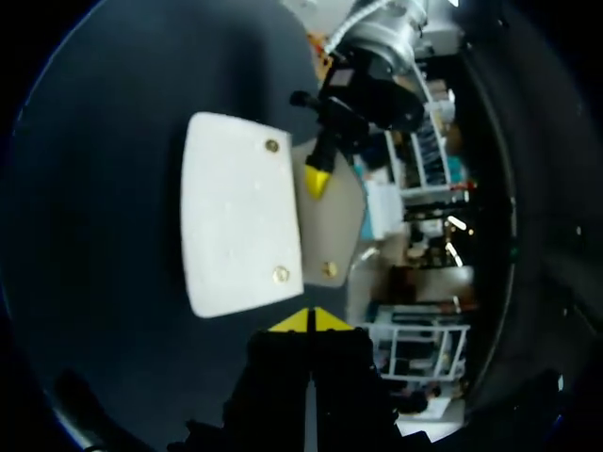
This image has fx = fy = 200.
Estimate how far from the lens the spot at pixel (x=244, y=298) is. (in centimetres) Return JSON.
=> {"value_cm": 17.7}
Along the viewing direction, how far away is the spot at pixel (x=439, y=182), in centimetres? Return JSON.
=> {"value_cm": 216.4}
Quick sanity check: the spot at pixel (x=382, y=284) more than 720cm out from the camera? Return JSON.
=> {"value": false}
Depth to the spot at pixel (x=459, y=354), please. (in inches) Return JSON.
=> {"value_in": 93.8}
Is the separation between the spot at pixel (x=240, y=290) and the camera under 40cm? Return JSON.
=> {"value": true}
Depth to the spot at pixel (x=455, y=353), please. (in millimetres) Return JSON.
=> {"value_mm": 2446}
